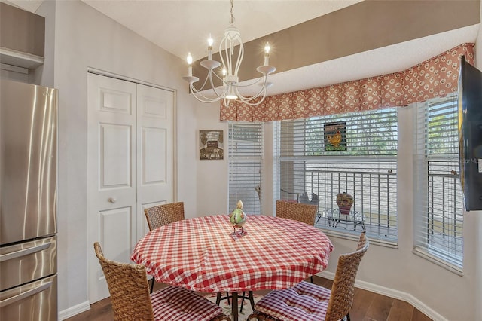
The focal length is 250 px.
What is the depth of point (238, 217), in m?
1.74
